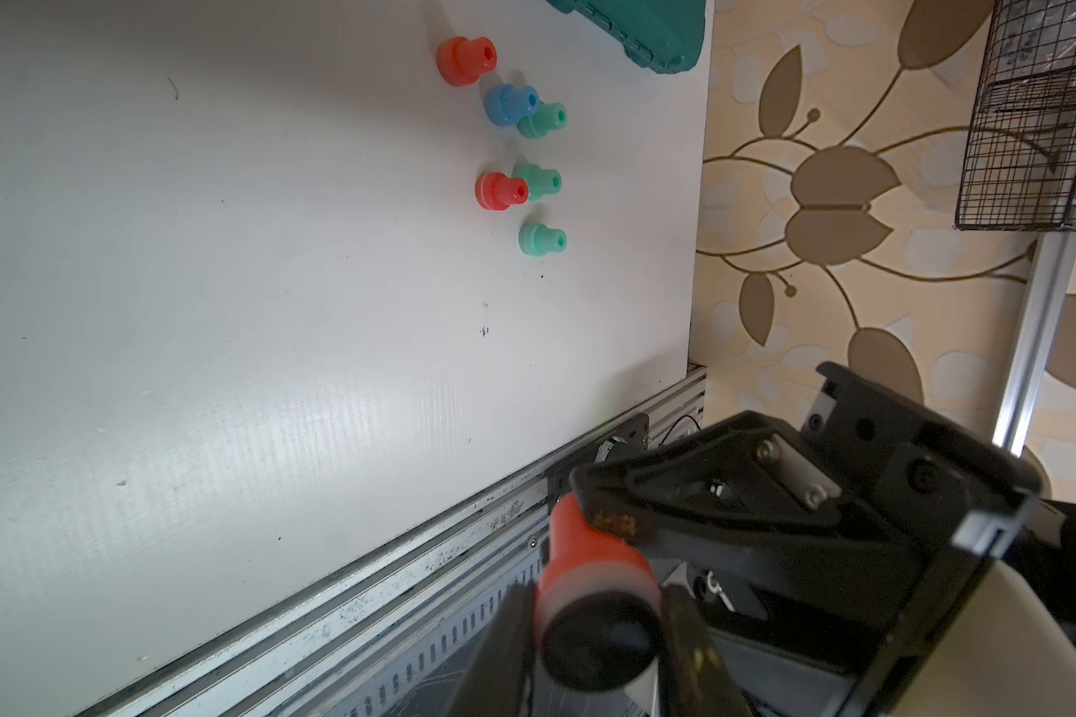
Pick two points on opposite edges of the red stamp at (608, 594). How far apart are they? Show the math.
True size ~ 2.4 cm
Edge pixels: (537, 589), (660, 599)
Apparent size = sqrt((660 - 537)**2 + (599 - 589)**2) = 123 px
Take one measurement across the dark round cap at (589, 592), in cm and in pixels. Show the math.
True size ~ 2.4 cm
Edge pixels: (536, 588), (661, 599)
Apparent size = sqrt((661 - 536)**2 + (599 - 588)**2) = 125 px
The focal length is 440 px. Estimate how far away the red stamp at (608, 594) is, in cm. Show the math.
Distance = focal length * true size / apparent size = 440 * 2.4 / 123 = 8.6 cm
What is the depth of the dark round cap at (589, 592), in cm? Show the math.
Distance = focal length * true size / apparent size = 440 * 2.4 / 125 = 8.4 cm
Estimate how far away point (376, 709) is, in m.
0.341
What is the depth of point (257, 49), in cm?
22.3
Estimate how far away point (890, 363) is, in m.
0.621
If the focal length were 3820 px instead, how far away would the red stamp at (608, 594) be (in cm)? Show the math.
Distance = focal length * true size / apparent size = 3820 * 2.4 / 123 = 74.5 cm
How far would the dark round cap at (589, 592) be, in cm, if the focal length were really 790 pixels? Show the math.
Distance = focal length * true size / apparent size = 790 * 2.4 / 125 = 15.2 cm
